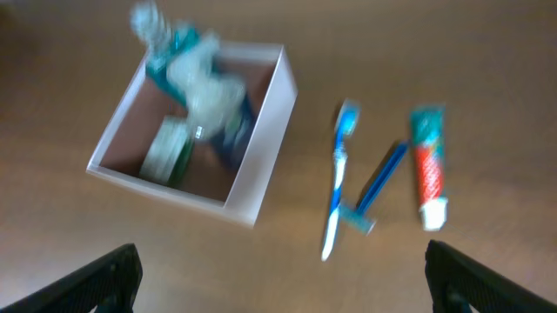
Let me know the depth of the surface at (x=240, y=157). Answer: Maybe 37.1 cm.
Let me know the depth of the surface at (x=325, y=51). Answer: Maybe 43.7 cm.
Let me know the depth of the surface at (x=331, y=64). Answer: Maybe 42.4 cm.
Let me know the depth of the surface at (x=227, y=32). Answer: Maybe 51.1 cm.
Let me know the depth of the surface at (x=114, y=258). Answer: Maybe 8.1 cm.
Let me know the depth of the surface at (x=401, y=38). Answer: Maybe 41.1 cm.
